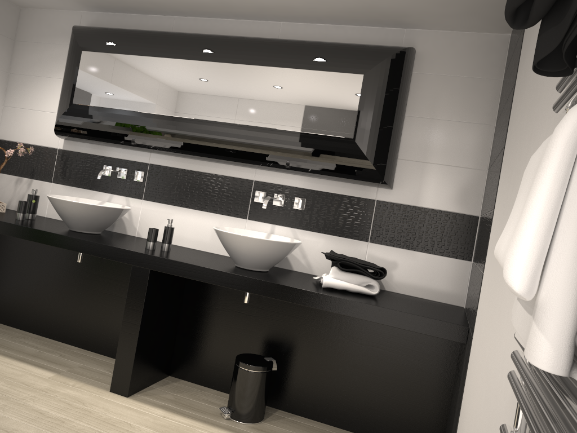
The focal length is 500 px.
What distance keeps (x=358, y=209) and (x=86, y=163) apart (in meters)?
2.17

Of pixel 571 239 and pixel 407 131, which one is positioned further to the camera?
pixel 407 131

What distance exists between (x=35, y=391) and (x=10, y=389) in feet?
0.43

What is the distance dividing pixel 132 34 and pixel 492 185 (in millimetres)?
2658

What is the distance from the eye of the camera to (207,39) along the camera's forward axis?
3416mm

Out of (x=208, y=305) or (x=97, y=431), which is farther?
(x=208, y=305)

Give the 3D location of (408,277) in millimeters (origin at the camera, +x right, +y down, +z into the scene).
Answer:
(753, 485, 3126)

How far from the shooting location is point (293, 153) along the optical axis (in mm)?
3164

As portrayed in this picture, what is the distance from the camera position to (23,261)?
12.5 ft

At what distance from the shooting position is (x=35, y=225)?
3381 millimetres

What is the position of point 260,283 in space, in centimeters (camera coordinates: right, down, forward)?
(-15, 46, 272)

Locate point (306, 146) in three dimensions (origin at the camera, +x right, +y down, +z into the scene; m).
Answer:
(0.11, -0.34, 3.12)

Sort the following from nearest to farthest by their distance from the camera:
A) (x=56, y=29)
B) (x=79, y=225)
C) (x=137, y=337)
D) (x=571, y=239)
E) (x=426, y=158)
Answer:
(x=571, y=239) → (x=137, y=337) → (x=426, y=158) → (x=79, y=225) → (x=56, y=29)

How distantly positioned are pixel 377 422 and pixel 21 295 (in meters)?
2.76

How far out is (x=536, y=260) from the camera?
0.50m

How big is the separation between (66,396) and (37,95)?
2.49m

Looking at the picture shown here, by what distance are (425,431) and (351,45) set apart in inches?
92.1

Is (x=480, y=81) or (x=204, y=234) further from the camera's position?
(x=204, y=234)

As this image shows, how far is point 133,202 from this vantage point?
12.3 ft

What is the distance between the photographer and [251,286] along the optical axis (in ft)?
8.97

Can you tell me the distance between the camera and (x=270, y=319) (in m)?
3.19

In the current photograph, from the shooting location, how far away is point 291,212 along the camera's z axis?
3.38m

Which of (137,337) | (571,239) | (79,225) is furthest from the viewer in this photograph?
(79,225)
